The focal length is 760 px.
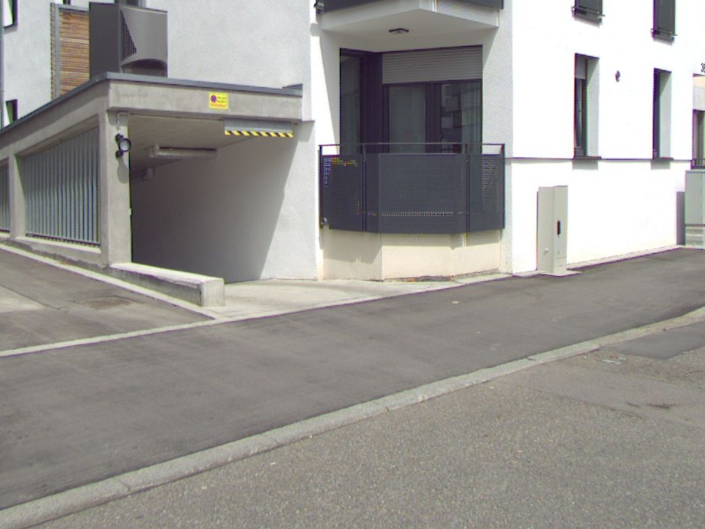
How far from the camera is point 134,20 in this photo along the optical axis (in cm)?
1048

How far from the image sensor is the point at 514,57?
10.7 m

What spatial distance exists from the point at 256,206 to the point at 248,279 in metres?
1.16

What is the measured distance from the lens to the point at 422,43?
36.7ft

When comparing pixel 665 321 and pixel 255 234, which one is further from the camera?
pixel 255 234

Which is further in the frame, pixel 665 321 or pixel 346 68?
pixel 346 68

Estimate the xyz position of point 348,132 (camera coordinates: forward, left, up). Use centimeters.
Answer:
(1352, 8, 226)

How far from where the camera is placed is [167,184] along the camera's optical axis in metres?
13.4

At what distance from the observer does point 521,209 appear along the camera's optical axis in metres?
11.1

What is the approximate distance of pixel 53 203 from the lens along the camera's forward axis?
33.5ft

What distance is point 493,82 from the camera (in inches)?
431

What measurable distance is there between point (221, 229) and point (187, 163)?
4.70 ft

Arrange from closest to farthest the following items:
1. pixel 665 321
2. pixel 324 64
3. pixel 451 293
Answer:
pixel 665 321
pixel 451 293
pixel 324 64

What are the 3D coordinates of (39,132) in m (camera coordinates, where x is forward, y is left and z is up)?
(9.99, 4.35, 1.75)

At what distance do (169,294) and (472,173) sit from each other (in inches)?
177

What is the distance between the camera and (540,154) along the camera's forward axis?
11370 mm

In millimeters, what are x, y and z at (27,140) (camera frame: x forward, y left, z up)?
(10300, 4658, 1694)

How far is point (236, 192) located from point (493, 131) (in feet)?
13.2

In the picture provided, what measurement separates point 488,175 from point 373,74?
7.62 ft

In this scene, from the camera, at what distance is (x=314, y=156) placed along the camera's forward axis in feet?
35.4

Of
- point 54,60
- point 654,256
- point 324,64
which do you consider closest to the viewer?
point 324,64

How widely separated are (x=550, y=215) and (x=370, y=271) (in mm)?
2838
